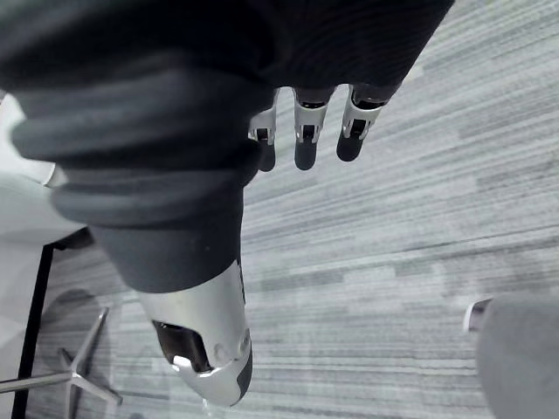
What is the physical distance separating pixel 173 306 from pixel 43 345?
5.208ft

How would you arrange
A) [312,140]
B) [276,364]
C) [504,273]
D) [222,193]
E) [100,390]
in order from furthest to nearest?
[100,390]
[276,364]
[504,273]
[312,140]
[222,193]

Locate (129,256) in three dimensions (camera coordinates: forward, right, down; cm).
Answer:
(6.0, -3.3, 0.9)

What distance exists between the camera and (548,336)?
1.217 feet

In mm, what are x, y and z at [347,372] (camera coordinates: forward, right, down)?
(526, 148, 308)

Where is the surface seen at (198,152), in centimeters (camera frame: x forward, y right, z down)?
(5.1, -1.4, -1.3)

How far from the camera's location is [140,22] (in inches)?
1.49

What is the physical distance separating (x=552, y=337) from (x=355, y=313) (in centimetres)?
29.3

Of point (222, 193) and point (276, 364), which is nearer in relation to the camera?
point (222, 193)

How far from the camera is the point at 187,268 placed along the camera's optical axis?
0.208ft

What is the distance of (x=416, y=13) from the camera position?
0.187 feet

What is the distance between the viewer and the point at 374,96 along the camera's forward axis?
0.355 feet

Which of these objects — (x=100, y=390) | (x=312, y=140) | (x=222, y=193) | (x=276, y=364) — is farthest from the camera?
(x=100, y=390)

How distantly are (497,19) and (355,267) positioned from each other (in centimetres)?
62.4

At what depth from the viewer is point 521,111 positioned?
497 millimetres

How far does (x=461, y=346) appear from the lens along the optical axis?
436 mm

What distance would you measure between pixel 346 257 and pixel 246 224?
0.31 m

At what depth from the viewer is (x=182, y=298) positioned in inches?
2.60

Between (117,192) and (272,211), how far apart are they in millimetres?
681

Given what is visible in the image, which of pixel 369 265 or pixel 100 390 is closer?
pixel 369 265

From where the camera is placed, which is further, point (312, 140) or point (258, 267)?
point (258, 267)

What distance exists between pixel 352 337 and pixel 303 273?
0.17 m

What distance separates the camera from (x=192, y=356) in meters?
0.07
